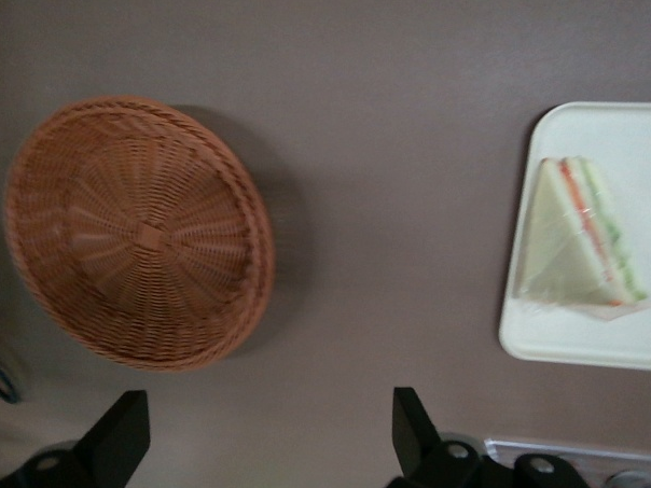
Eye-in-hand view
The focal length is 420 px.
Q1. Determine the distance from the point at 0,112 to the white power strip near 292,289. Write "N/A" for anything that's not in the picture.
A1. N/A

Q2. Roughly how far is the cream tray near 625,140 from the point at 243,181 in the actual scene? Write "N/A" for anything that's not in the picture.
A2. 35.6cm.

Q3. Locate the round reddish-brown basket and estimate the distance from the camera (cm). Write "N/A" for anything that's not in the picture.
A3. 141,232, 46.7cm

